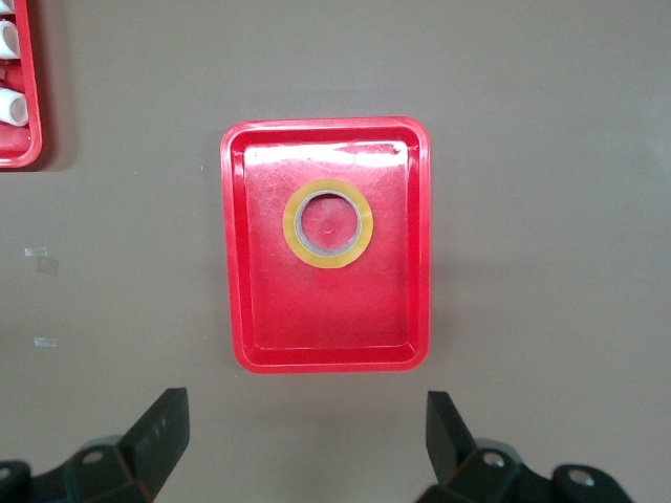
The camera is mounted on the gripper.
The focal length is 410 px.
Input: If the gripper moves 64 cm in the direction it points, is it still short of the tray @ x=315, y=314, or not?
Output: No.
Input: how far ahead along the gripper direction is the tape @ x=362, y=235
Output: 34.7 cm.
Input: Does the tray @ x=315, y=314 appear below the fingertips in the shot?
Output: No.
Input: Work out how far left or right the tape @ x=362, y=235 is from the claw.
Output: Right by 4.4 cm.
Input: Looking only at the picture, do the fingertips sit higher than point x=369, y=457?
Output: Yes.
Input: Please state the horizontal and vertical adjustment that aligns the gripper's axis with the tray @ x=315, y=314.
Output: Left by 1.8 cm / down by 7.4 cm.
